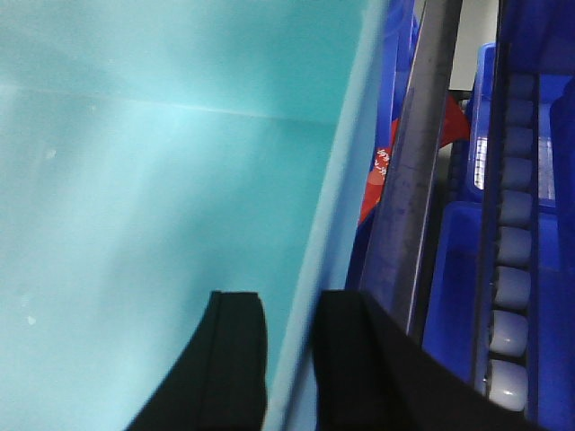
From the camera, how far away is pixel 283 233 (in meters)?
0.231

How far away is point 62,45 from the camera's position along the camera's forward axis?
0.806 feet

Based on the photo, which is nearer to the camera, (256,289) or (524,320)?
(256,289)

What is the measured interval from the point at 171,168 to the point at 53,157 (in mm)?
65

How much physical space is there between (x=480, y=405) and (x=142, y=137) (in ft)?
0.695

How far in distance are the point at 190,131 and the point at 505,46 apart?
0.379 m

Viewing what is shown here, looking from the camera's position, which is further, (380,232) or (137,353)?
(380,232)

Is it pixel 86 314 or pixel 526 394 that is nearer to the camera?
pixel 86 314

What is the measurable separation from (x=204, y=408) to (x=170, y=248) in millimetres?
166

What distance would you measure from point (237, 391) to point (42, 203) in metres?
0.197

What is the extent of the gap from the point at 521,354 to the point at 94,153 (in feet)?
1.025

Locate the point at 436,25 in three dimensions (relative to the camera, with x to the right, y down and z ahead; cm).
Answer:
(15.2, -17.9, 45.5)

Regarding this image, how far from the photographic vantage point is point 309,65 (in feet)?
0.704

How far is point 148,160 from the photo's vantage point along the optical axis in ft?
0.769

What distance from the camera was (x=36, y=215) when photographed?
0.759 feet

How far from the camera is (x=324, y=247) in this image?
11.3 centimetres

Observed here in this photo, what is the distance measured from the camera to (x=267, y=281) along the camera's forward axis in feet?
0.765

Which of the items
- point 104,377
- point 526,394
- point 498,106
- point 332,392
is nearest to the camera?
point 332,392

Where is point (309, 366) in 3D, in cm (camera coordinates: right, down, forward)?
(0.6, 4.2, 11.4)

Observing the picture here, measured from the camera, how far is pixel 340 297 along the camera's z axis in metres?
0.111

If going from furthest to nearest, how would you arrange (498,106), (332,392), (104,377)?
(498,106) > (104,377) > (332,392)

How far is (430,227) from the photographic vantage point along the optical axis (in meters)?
0.349

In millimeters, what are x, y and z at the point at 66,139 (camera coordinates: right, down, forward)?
(-119, -33, 242)
